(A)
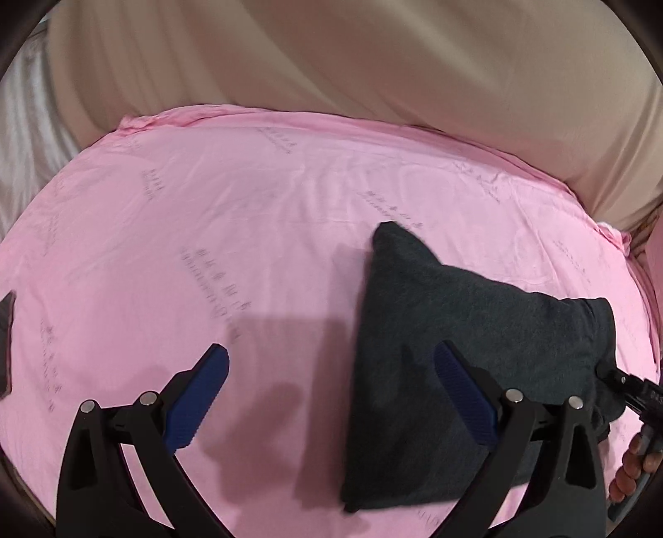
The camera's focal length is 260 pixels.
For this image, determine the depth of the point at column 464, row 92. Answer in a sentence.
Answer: That's 28.5 cm.
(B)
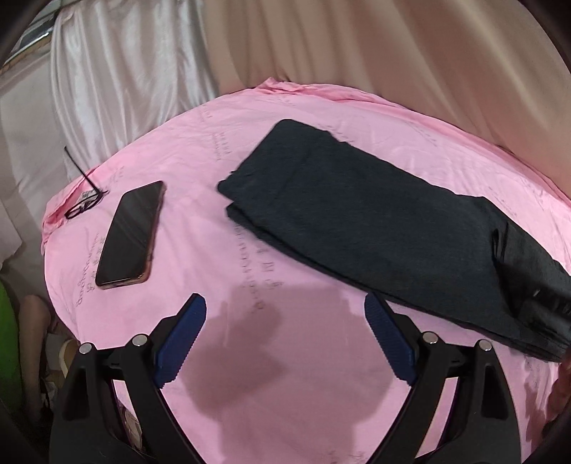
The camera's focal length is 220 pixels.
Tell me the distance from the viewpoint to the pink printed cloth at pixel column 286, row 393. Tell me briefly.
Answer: About 12.7 cm from the camera.
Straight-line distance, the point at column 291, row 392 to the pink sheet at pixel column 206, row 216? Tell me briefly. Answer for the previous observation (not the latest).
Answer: Just about 21.2 cm.
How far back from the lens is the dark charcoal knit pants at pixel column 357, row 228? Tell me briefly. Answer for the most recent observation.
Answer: Looks like 20.4 cm.
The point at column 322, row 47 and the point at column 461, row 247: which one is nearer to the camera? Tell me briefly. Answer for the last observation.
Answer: The point at column 461, row 247, I think.
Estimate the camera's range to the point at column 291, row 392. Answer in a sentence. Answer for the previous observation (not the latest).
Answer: The depth is 16.7 cm.
